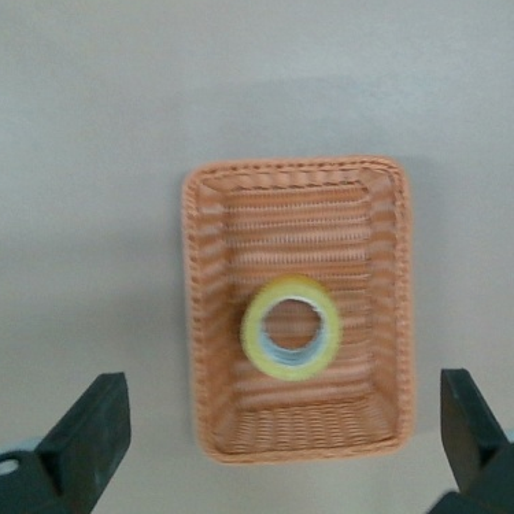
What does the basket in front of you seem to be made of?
It seems to be made of woven plastic or wicker.

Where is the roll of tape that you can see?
The roll of tape is inside the basket.

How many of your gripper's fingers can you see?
Two fingers

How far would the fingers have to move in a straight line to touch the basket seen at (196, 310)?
roughly 17.6 inches

